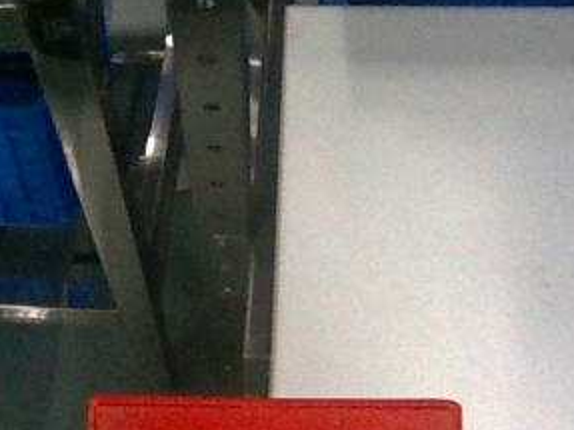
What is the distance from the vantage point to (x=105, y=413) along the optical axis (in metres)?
0.071

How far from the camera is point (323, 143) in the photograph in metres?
0.344

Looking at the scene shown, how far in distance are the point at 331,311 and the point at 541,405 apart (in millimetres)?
79

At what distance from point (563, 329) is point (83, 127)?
379 mm

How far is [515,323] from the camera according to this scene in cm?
30.4

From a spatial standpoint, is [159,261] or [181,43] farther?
[159,261]

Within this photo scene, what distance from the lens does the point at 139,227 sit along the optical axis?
0.713 metres

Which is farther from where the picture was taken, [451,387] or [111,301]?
[111,301]

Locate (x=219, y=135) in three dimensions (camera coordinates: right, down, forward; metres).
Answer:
(-0.054, -0.062, 0.637)

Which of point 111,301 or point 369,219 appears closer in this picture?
point 369,219

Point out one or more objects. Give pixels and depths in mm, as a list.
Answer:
- white table (541,199): 335 mm

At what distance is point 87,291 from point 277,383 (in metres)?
0.605

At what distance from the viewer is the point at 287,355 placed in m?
0.290

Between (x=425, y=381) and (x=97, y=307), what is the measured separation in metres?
0.597

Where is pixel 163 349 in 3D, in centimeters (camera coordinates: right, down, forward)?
(-14.0, 15.3, 89.2)

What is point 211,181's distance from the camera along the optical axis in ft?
2.241

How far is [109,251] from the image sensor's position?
2.335 feet

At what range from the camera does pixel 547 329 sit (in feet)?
0.996
